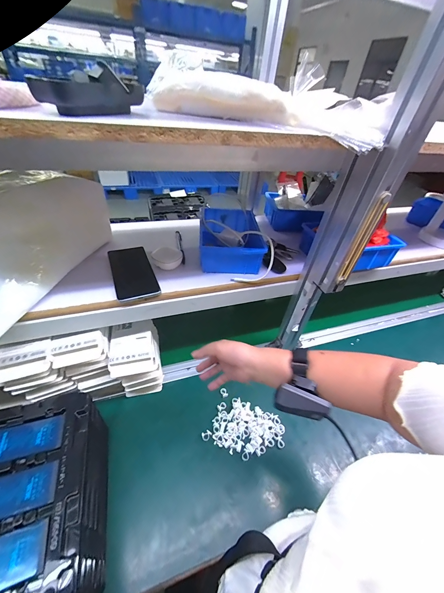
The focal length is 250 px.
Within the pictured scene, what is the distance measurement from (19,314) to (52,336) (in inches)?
3.20

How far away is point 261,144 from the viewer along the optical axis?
28.9 cm

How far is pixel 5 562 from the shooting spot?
0.258 m

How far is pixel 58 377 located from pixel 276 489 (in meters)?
0.437

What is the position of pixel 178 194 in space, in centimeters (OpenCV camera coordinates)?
(-17.6, -41.8, 99.5)

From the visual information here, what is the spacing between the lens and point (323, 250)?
1.502ft

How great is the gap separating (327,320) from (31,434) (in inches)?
29.79

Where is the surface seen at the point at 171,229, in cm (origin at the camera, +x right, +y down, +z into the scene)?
(-13.2, -17.6, 64.4)

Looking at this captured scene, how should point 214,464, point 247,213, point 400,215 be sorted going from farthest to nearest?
point 400,215, point 247,213, point 214,464

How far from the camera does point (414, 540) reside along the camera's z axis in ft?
0.526

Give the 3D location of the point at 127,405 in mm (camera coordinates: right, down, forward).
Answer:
(-192, 221, 511)

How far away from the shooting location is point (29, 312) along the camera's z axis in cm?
39.5

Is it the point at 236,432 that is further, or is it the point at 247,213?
the point at 247,213

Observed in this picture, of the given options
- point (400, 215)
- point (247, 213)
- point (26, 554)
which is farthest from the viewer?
point (400, 215)

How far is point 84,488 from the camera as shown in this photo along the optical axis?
12.53 inches

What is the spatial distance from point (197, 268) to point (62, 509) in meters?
0.403

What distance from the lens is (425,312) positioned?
840mm

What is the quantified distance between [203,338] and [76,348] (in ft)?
1.102

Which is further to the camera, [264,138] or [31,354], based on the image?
[31,354]

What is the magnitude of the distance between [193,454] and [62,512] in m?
0.229

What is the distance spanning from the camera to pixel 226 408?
21.22 inches

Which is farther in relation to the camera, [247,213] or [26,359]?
[247,213]

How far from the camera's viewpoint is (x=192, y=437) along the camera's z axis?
19.28 inches
